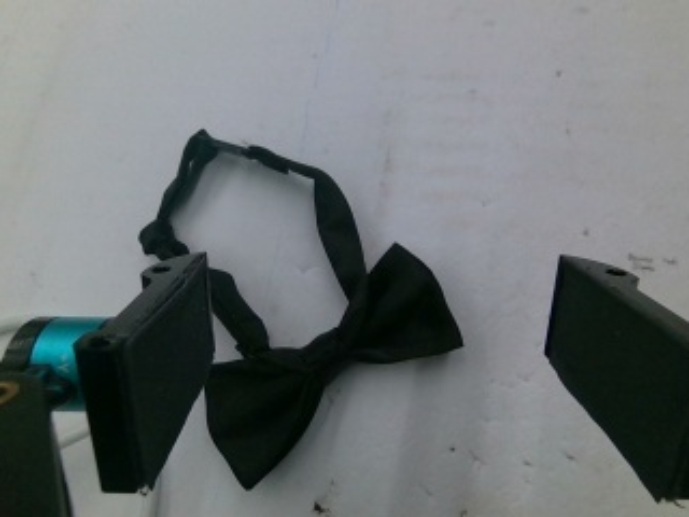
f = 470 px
Q: the depth at the white table cover at pixel (524, 130)? I need it in meters.
A: 0.190 metres
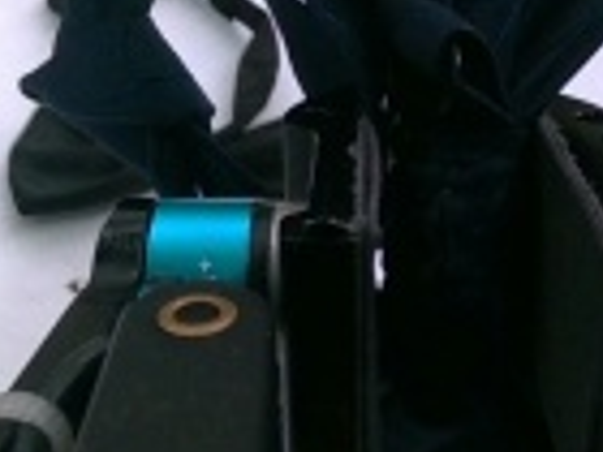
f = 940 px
Q: the depth at the spot at pixel (105, 178)? I need it in meters.
A: 0.283 metres
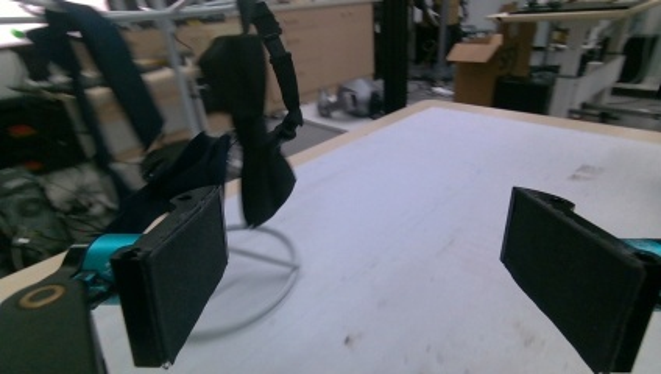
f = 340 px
Q: the depth at the spot at pixel (64, 136)? I need it in meters.
A: 2.146 metres
